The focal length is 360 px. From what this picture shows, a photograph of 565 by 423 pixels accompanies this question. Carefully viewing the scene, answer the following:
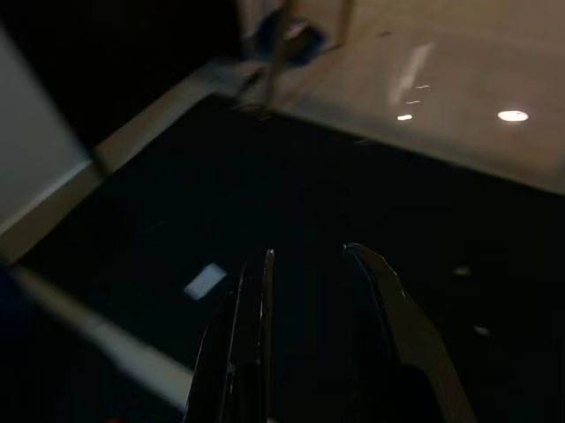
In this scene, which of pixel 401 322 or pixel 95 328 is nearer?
pixel 401 322

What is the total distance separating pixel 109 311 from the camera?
87.5 centimetres

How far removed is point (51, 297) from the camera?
35.76 inches

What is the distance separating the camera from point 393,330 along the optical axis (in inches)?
2.87

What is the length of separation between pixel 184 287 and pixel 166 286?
48 millimetres

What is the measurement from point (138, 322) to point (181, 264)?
6.56 inches

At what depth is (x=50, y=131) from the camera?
964mm

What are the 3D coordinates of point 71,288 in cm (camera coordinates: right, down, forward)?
(-53.6, 20.8, 91.8)

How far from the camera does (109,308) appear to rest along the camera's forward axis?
2.884ft

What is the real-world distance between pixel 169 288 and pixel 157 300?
39 mm

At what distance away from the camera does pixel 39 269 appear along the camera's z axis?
959 millimetres

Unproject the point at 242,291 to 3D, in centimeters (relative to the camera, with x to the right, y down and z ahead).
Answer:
(-0.9, 1.9, 8.1)

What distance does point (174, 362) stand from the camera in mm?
797

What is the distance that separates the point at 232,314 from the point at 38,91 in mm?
1068

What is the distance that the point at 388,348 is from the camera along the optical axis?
0.072 meters

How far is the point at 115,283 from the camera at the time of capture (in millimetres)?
918

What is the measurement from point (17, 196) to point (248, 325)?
1127 millimetres

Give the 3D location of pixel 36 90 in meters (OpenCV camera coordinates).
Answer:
(-0.610, -0.289, 0.901)

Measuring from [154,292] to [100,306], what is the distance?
13.3 cm
